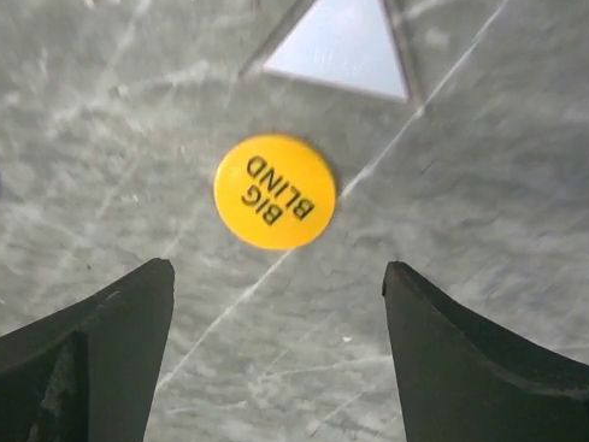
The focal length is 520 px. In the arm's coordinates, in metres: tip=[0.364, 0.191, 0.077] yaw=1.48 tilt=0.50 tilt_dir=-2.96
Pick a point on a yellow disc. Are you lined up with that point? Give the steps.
Yellow disc: at (274, 188)
Where the gripper would land: (308, 188)
Offset right in the picture ≈ -0.014 m
Offset up in the picture ≈ 0.000 m
Picture right, in the arm's axes = (cos(yaw), sin(yaw)) = (cos(1.48), sin(1.48)) = (0.091, 0.996)
Picture up, in the arm's axes = (-sin(yaw), cos(yaw)) = (-0.996, 0.091)
Move = offset right × picture right + offset up × picture up = -0.014 × (0.091, 0.996) + 0.000 × (-0.996, 0.091) = (-0.001, -0.014) m
Target = tip + move = (0.364, 0.191) + (-0.001, -0.014) = (0.363, 0.177) m
Distance to move = √((-0.001)² + (-0.014)²) = 0.014 m
Lined up (within 0.02 m)? 0.014 < 0.02, so yes
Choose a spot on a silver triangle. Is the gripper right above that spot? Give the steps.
Silver triangle: at (337, 51)
Where the gripper would land: (308, 188)
Offset right in the picture ≈ 0.010 m
Offset up in the picture ≈ 0.054 m
Picture right, in the arm's axes = (cos(yaw), sin(yaw)) = (cos(1.48), sin(1.48)) = (0.091, 0.996)
Picture up, in the arm's axes = (-sin(yaw), cos(yaw)) = (-0.996, 0.091)
Move = offset right × picture right + offset up × picture up = 0.010 × (0.091, 0.996) + 0.054 × (-0.996, 0.091) = (-0.053, 0.015) m
Target = tip + move = (0.364, 0.191) + (-0.053, 0.015) = (0.311, 0.206) m
Distance to move = √((-0.053)² + 0.015²) = 0.055 m
Lined up (within 0.02 m)? 0.055 ≥ 0.02, so no
